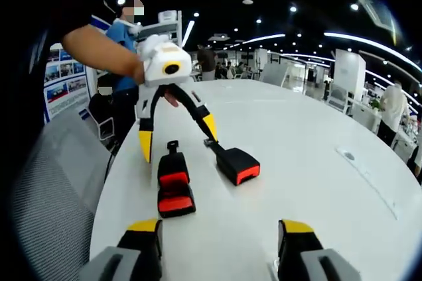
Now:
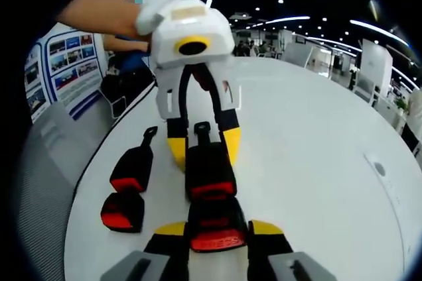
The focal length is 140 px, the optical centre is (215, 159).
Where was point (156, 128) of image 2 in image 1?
[176, 141]
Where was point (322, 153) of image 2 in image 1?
[302, 150]
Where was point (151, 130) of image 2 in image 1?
[173, 143]
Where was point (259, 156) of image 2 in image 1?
[262, 155]
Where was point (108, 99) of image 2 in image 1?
[95, 120]
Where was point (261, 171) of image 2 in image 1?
[266, 163]
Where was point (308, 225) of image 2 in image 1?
[304, 189]
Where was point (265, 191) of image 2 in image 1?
[272, 174]
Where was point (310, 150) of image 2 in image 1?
[294, 149]
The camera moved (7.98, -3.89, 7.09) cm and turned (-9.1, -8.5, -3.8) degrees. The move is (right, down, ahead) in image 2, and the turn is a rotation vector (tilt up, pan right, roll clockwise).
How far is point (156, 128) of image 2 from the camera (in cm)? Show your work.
Same point in image 1: (176, 141)
Lens distortion: too large to triangulate
Depth ≈ 26.3 cm
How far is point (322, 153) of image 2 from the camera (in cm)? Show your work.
Same point in image 1: (302, 150)
Lens distortion: too large to triangulate
Depth ≈ 18.2 cm
